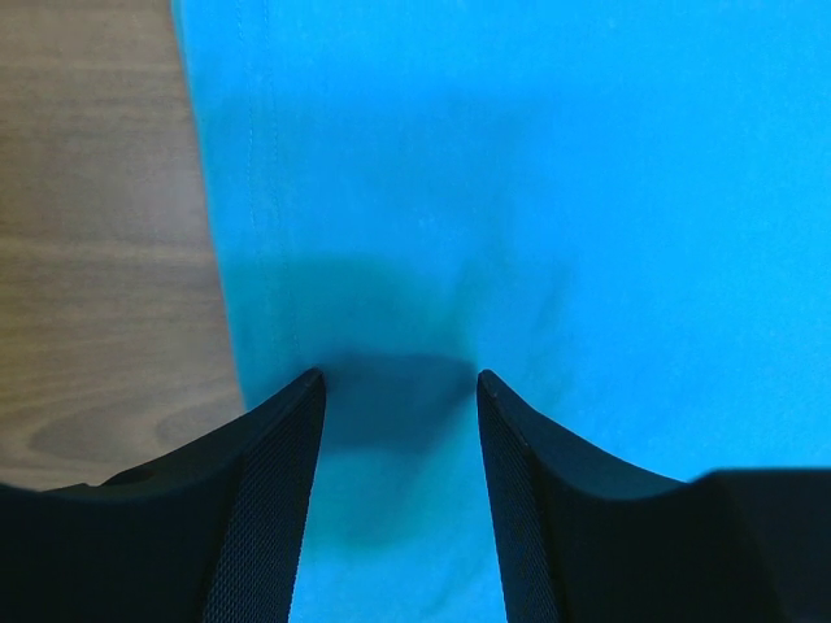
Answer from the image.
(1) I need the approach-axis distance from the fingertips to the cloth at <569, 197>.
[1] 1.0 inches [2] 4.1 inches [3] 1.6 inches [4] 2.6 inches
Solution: 3
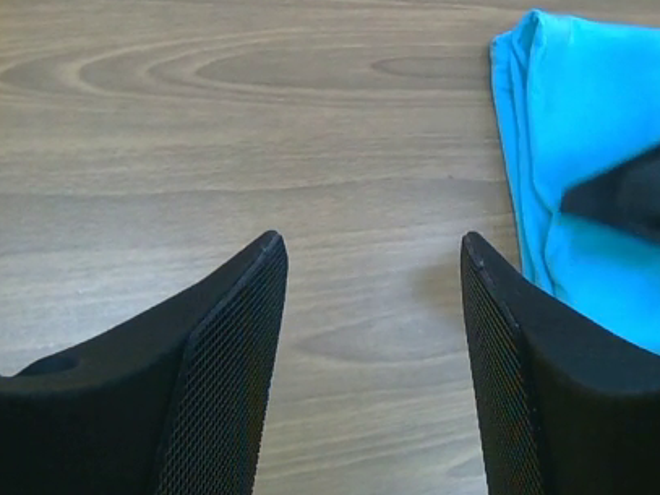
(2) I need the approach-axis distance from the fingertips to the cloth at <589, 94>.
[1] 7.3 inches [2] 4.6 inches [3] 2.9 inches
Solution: 1
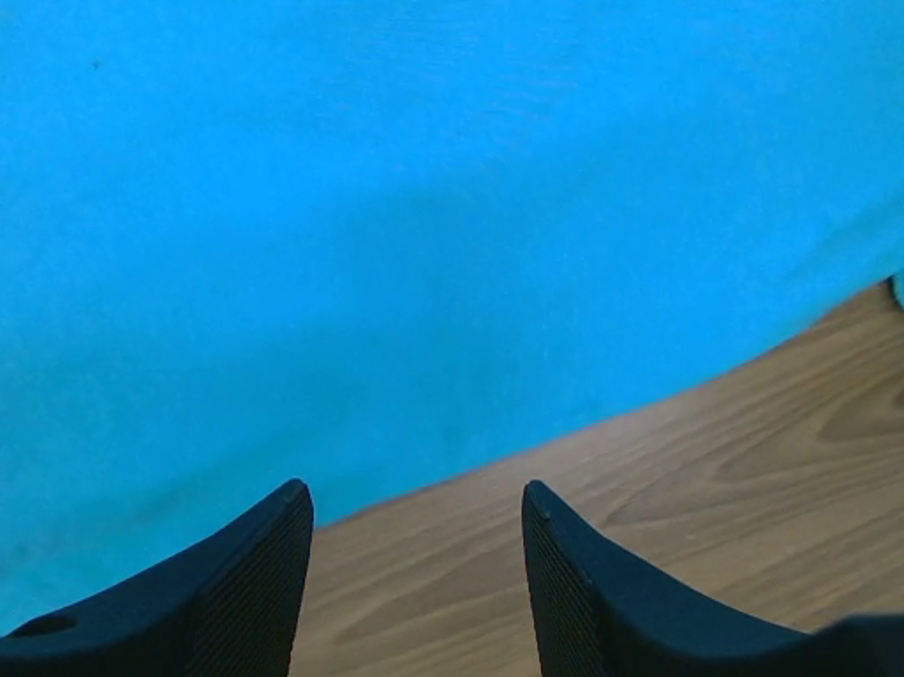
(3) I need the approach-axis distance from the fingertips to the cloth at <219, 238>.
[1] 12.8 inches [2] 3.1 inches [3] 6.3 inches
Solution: 2
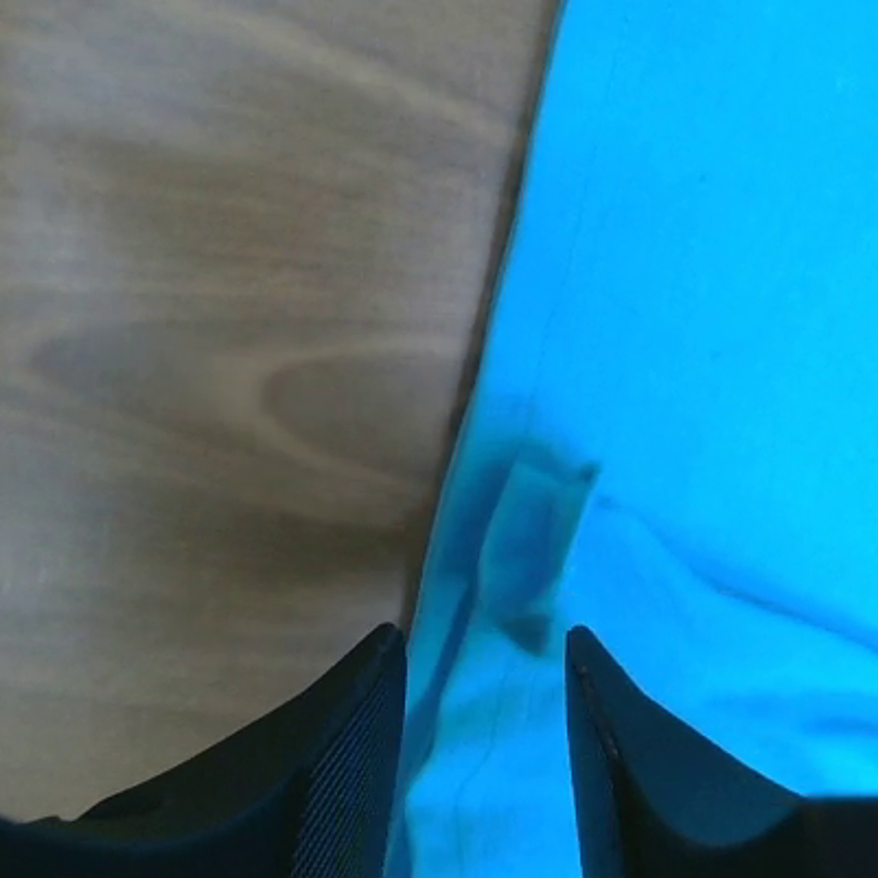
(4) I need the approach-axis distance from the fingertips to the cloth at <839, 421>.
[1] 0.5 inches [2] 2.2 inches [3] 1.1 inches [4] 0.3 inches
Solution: 2
